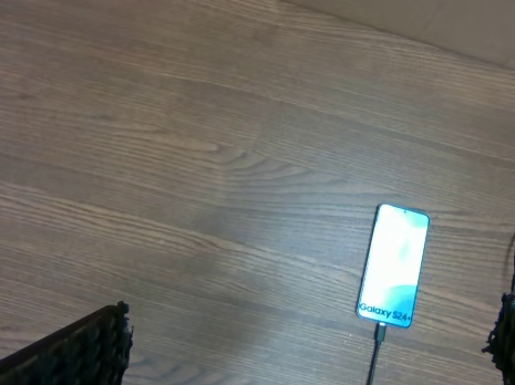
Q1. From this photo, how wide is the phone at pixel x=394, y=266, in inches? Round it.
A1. 3 inches, roughly.

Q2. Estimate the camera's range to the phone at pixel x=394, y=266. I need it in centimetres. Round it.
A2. About 49 centimetres.

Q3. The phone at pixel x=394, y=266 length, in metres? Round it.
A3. It's 0.15 metres long.

